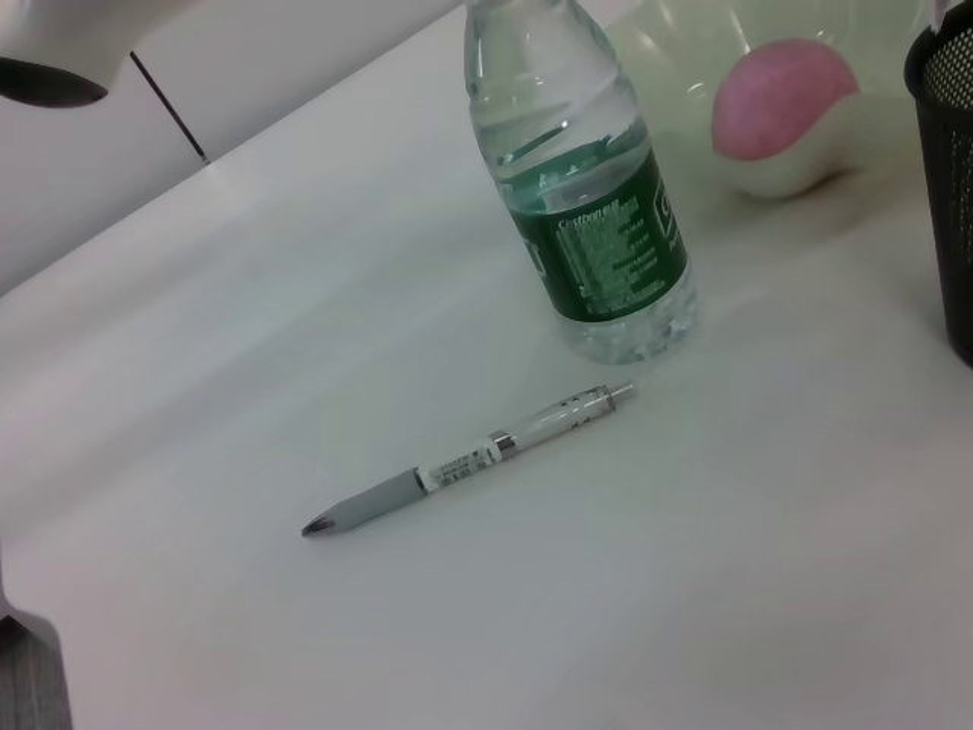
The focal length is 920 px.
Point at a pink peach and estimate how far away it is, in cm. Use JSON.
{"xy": [783, 90], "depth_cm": 39.5}
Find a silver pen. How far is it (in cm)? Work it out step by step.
Location: (472, 457)
Edge pixels: (302, 535), (633, 385)
Size in pixels = sqrt((633 - 302)^2 + (535 - 385)^2) = 363 px
Actual size ≈ 14.9 cm
Distance = focal length * actual size / size in pixels = 920 * 14.9 / 363 = 37.8 cm
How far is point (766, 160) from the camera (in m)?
0.377
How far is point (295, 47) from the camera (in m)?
0.804
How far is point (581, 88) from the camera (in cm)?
31.4
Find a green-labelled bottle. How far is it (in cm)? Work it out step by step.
Location: (586, 198)
Edge pixels: (502, 198), (651, 150)
Size in pixels = sqrt((651 - 502)^2 + (198 - 150)^2) = 157 px
Actual size ≈ 5.7 cm
Distance = focal length * actual size / size in pixels = 920 * 5.7 / 157 = 33.4 cm
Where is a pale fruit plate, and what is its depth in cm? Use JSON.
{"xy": [669, 38], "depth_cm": 51.9}
